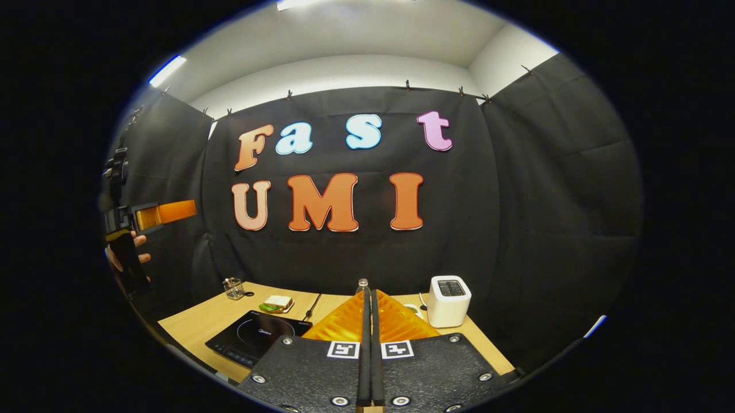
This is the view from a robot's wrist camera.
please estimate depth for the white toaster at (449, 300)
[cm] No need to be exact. That's 44 cm.
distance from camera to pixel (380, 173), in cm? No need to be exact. I'd say 82 cm.
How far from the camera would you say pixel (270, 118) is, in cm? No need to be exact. About 83 cm from the camera.
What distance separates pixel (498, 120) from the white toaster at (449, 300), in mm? Roughly 1115 mm in a straight line.
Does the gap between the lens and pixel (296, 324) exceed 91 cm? no
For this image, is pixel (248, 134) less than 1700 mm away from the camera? yes
